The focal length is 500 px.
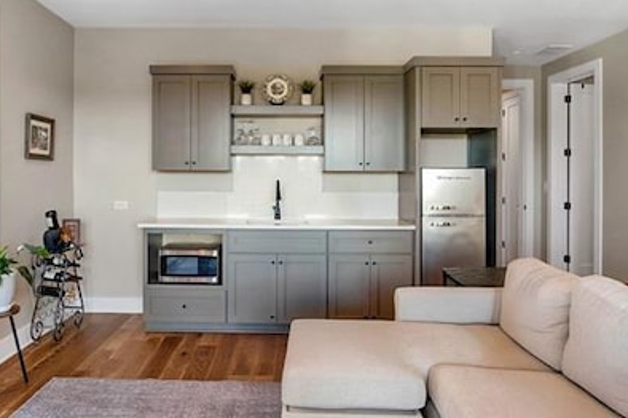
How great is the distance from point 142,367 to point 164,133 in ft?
6.73

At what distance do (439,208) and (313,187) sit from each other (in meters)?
1.23

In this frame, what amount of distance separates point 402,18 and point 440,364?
3282mm

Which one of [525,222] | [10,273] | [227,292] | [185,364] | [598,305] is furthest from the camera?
[525,222]

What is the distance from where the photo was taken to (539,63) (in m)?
6.15

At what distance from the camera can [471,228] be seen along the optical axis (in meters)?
4.43

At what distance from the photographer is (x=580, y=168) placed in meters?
6.00

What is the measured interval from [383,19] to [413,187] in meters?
1.59

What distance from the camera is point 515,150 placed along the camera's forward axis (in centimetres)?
655

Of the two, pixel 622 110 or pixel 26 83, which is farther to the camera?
pixel 622 110

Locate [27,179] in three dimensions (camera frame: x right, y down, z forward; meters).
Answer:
(-2.35, -0.25, 3.98)

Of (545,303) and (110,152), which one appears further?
(110,152)

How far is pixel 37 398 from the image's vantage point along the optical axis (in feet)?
10.1

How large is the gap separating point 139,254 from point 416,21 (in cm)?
350

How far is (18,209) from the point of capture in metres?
3.85

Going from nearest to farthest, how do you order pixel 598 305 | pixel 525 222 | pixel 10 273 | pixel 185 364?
pixel 598 305 → pixel 10 273 → pixel 185 364 → pixel 525 222

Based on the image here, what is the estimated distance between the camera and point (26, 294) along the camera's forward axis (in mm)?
4073

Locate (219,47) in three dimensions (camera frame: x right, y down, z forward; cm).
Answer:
(-94, -161, 477)

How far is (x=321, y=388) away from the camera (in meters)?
2.21

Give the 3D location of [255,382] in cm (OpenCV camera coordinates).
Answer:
(-39, 113, 337)

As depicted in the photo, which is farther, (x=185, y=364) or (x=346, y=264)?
(x=346, y=264)

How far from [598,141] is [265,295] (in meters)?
3.87

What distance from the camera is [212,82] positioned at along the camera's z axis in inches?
176
